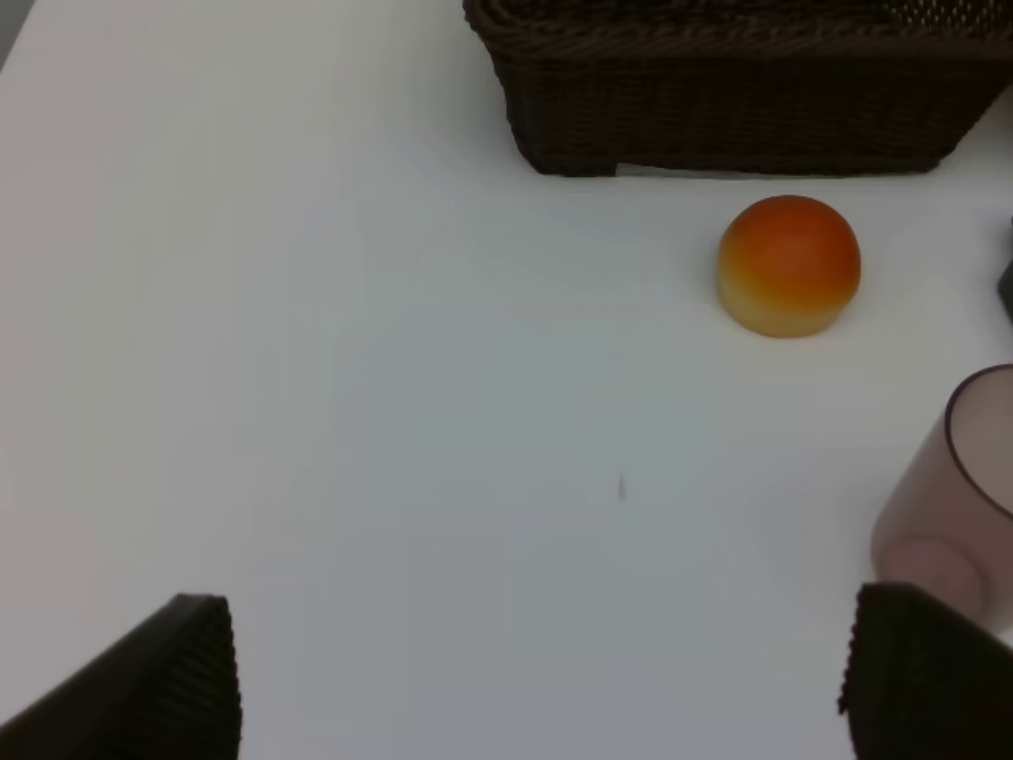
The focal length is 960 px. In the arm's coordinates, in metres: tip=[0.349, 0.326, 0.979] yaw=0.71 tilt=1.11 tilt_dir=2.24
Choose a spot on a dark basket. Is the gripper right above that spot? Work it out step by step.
Dark basket: pixel (705, 86)
Going straight down, the gripper lands: below the picture
Error right in the picture ≈ 0.101 m
Error up in the picture ≈ 0.347 m
Picture right, in the arm's axes = (cos(yaw), sin(yaw)) = (cos(0.71), sin(0.71)) = (0.758, 0.652)
Picture up, in the arm's axes = (-sin(yaw), cos(yaw)) = (-0.652, 0.758)
Move = error right · picture right + error up · picture up = 0.101 · (0.758, 0.652) + 0.347 · (-0.652, 0.758) = (-0.150, 0.329) m
Target = tip + move = (0.349, 0.326) + (-0.150, 0.329) = (0.199, 0.655) m
Length of the move = √((-0.150)² + 0.329²) = 0.362 m
Lined up (within 0.02 m)? 0.362 ≥ 0.02, so no
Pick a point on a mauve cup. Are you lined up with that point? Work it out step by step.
Mauve cup: pixel (944, 529)
Going straight down, the gripper lands: below the picture
Error right in the picture ≈ 0.154 m
Error up in the picture ≈ 0.116 m
Picture right, in the arm's axes = (cos(yaw), sin(yaw)) = (cos(0.71), sin(0.71)) = (0.758, 0.652)
Picture up, in the arm's axes = (-sin(yaw), cos(yaw)) = (-0.652, 0.758)
Move = error right · picture right + error up · picture up = 0.154 · (0.758, 0.652) + 0.116 · (-0.652, 0.758) = (0.041, 0.188) m
Target = tip + move = (0.349, 0.326) + (0.041, 0.188) = (0.390, 0.514) m
Length of the move = √(0.041² + 0.188²) = 0.192 m
Lined up (within 0.02 m)? 0.192 ≥ 0.02, so no
